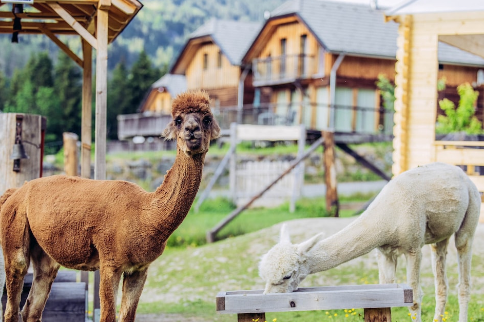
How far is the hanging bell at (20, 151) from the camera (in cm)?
825.0
